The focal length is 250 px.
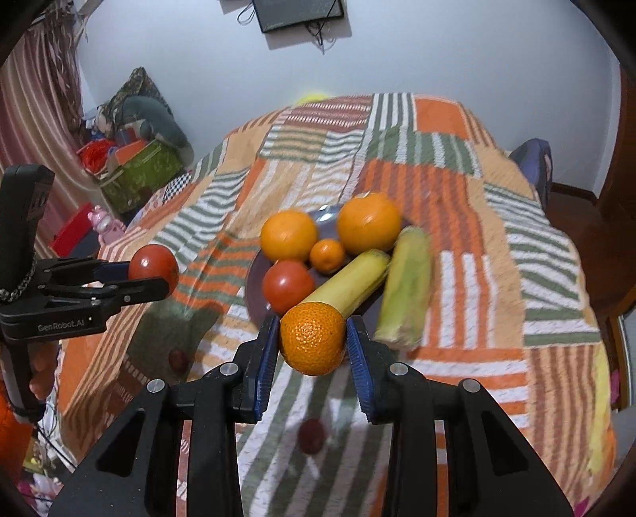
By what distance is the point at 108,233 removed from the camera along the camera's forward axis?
724 mm

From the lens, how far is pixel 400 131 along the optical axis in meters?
0.398

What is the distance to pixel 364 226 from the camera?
220 mm

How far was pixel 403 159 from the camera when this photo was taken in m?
0.350

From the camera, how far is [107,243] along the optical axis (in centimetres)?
73.3

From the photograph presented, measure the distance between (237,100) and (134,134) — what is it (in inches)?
27.07

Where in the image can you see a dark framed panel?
[300, 12]

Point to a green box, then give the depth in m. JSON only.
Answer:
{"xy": [139, 175], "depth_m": 1.111}

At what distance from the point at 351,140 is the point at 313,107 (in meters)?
0.173

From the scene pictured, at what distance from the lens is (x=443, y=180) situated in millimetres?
316

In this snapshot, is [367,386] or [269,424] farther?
[269,424]

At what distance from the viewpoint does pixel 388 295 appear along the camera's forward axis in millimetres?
169

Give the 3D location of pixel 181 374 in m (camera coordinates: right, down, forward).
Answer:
(-0.132, 0.113, 0.208)

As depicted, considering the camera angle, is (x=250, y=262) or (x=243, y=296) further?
(x=250, y=262)

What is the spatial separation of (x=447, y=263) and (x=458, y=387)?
0.184m

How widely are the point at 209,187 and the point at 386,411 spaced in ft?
1.656

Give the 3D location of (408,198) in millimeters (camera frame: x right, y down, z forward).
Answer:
(134, -90, 312)

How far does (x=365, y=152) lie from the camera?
0.377 meters

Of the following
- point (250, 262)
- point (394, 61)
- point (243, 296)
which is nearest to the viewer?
point (243, 296)
